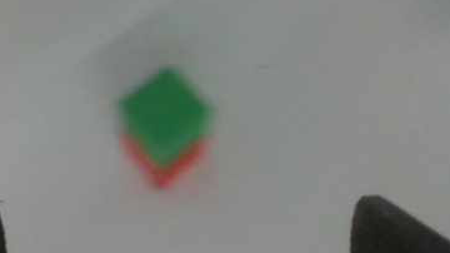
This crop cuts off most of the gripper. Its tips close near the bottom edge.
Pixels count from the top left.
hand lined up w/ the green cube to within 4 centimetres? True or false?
False
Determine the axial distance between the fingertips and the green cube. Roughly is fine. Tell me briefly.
28 centimetres more.
